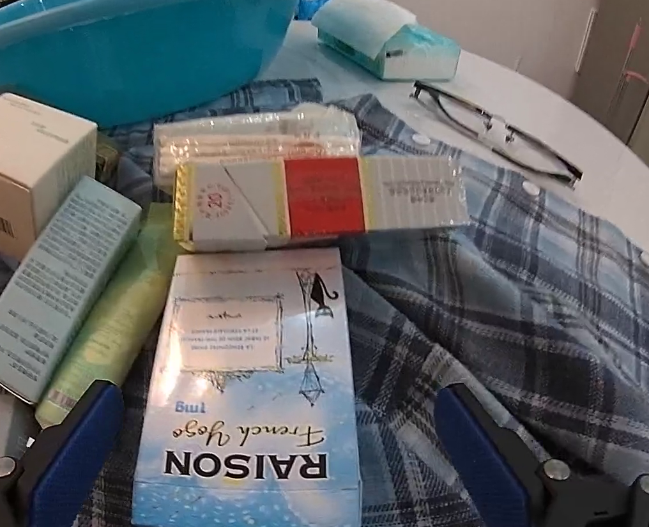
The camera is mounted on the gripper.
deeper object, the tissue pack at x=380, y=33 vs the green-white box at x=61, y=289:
the tissue pack
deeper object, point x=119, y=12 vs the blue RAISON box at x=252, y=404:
point x=119, y=12
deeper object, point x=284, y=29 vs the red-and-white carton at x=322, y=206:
point x=284, y=29
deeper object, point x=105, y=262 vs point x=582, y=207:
point x=582, y=207
